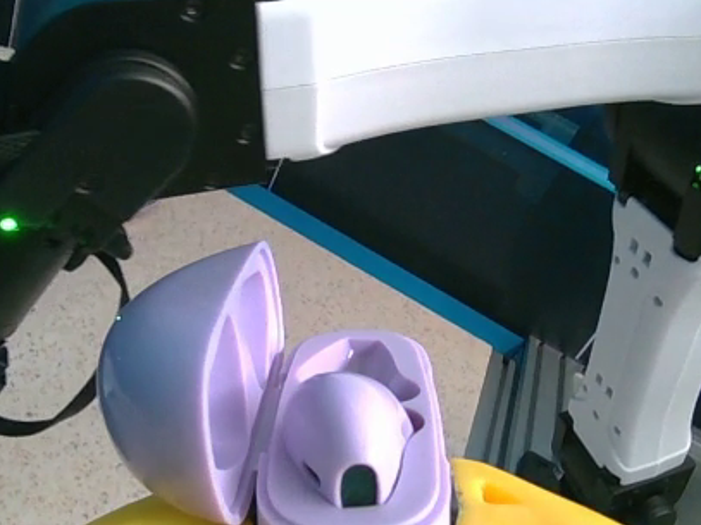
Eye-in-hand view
Which is the shorter object by length in real life, the lid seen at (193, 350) or the earbud? Return JSON. Answer: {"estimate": "earbud"}
I need the earbud at the lid. Do I move it left or right in the picture? Return JSON. Answer: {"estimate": "left"}
